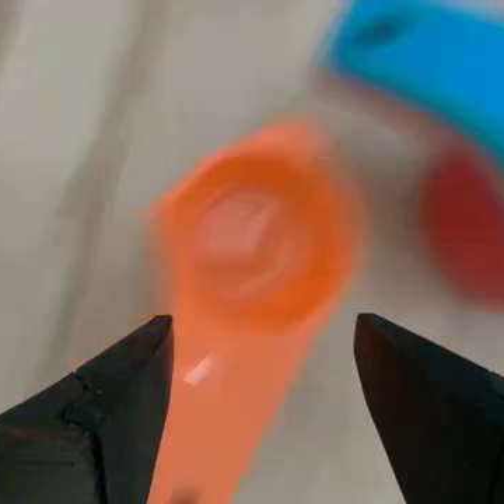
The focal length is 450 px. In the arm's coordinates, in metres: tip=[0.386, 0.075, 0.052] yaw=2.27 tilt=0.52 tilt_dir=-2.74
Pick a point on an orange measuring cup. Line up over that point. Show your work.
Orange measuring cup: pixel (259, 228)
Spot straight below the gripper: (238, 328)
Offset right in the picture: about 0.011 m
Offset up in the picture: about 0.035 m
Picture right, in the arm's axes = (cos(yaw), sin(yaw)) = (cos(2.27), sin(2.27)) = (-0.644, 0.765)
Picture up, in the arm's axes = (-sin(yaw), cos(yaw)) = (-0.765, -0.644)
Move = offset right * picture right + offset up * picture up = 0.011 * (-0.644, 0.765) + 0.035 * (-0.765, -0.644) = (-0.034, -0.014) m
Goal = tip + move = (0.386, 0.075) + (-0.034, -0.014) = (0.352, 0.061) m
Length of the move = sqrt((-0.034)^2 + (-0.014)^2) = 0.037 m
Already lined up (within 0.02 m)? 0.037 >= 0.02, so no
